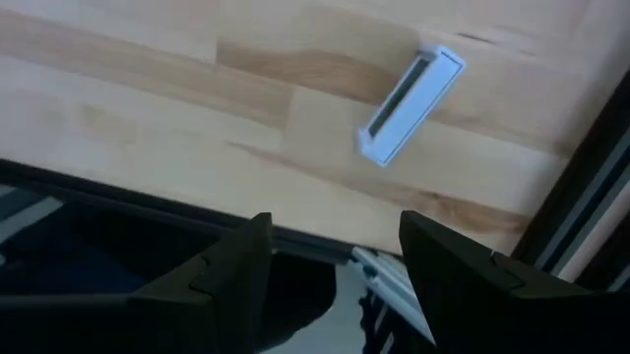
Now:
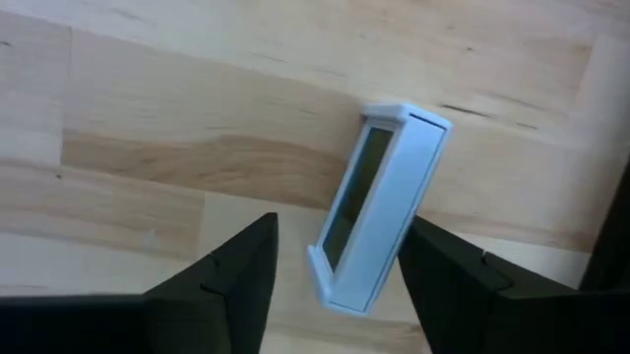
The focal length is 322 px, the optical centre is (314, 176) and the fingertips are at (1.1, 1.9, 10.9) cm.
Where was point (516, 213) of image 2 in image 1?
[512, 121]
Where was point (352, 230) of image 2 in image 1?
[386, 120]
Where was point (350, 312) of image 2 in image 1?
[375, 161]
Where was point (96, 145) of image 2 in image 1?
[235, 51]
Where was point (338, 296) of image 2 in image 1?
[371, 151]
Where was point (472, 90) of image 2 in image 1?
[488, 25]
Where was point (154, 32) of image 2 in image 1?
out of view
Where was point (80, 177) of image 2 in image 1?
[225, 71]
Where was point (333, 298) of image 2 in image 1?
[367, 151]
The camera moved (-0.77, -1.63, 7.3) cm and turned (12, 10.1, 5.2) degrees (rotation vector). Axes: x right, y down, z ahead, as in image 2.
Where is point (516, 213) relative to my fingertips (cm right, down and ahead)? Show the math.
In image 1: (512, 121)
Lens distortion: small
Corrected for the turn = (512, 121) rotated by (-12, -10.1, -5.2) degrees = (436, 177)
Parallax in x = 436 - 516 = -80 px
Pixels from centre = 436 - 314 = 122 px
Depth = (focal length * move right - pixels from centre * move ahead) / parallax = (322 * (-0.77) - 122 * 7.3) / (-80) = (-247.94 - 890.6) / (-80) = -1138.54 / (-80) = 14.2 cm
Right of the camera = (x - centre x) * depth / focal length = (516 - 314) * 14.2 / 322 = 8.9 cm
Down from the camera = (y - centre y) * depth / focal length = (213 - 176) * 14.2 / 322 = 1.6 cm
From the fingertips = (right, down, depth) - fingertips = (8.9, 1.6, 14.2) - (1.1, 1.9, 10.9) = (7.8, -0.3, 3.3) cm
Between the fingers? no
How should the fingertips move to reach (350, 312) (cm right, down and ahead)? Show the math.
In image 1: (375, 161)
Lens distortion: small
Corrected for the turn = (375, 161) rotated by (-12, -10.1, -5.2) degrees = (319, 226)
Parallax in y = 226 - 312 = -86 px
Pixels from centre = 226 - 176 = 50 px
Depth = (focal length * move down - pixels from centre * move ahead) / parallax = (322 * (-1.63) - 50 * 7.3) / (-86) = (-524.86 - 365) / (-86) = -889.86 / (-86) = 10.3 cm
Right of the camera = (x - centre x) * depth / focal length = (350 - 314) * 10.3 / 322 = 1.2 cm
Down from the camera = (y - centre y) * depth / focal length = (312 - 176) * 10.3 / 322 = 4.4 cm
From the fingertips = (right, down, depth) - fingertips = (1.2, 4.4, 10.3) - (1.1, 1.9, 10.9) = (0.1, 2.5, -0.6) cm
Between the fingers? no
